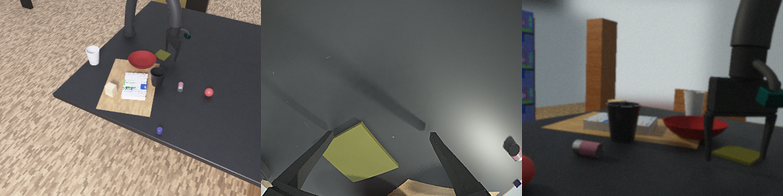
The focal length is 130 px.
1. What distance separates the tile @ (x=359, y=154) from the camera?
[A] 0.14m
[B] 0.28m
[A]
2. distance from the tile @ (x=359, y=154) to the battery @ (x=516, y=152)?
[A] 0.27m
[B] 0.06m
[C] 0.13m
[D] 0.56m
[A]
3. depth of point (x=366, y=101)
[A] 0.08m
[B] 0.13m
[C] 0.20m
[B]
